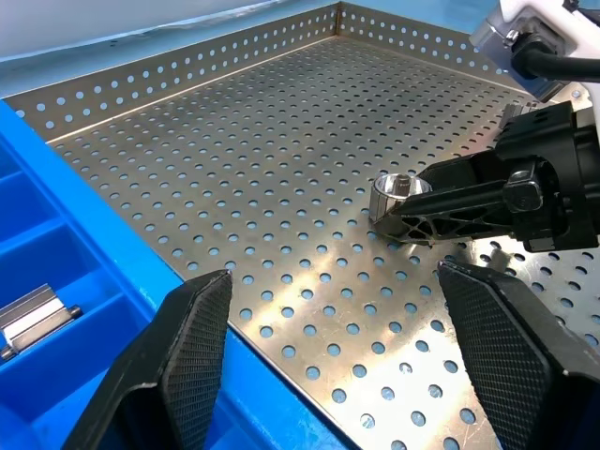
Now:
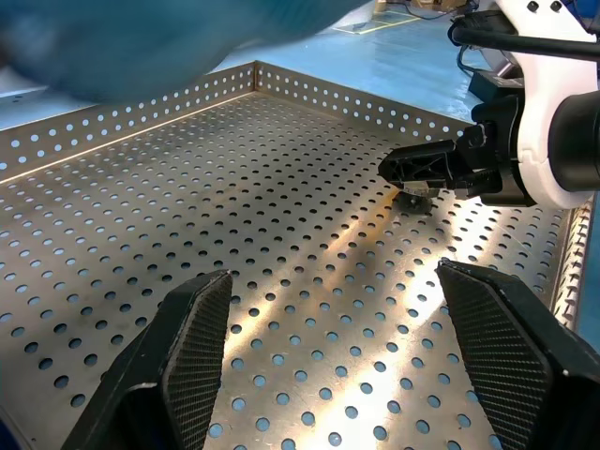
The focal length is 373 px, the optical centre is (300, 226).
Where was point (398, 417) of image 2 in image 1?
hidden
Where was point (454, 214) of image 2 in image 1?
hidden
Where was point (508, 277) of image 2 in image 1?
on the gripper
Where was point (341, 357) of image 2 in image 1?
hidden
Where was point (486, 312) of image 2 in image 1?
on the gripper
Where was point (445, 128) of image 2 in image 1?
hidden
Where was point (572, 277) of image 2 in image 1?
out of view
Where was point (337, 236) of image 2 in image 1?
hidden
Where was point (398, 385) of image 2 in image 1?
hidden
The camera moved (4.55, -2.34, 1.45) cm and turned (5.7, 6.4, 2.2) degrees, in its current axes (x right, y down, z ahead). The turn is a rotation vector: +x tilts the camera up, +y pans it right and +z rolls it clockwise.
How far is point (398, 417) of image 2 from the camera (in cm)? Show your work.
Same point in image 1: hidden, so can't triangulate
Estimated depth ~ 18.2 cm
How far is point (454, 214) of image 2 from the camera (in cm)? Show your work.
Same point in image 1: hidden, so can't triangulate
Estimated depth ~ 31.8 cm
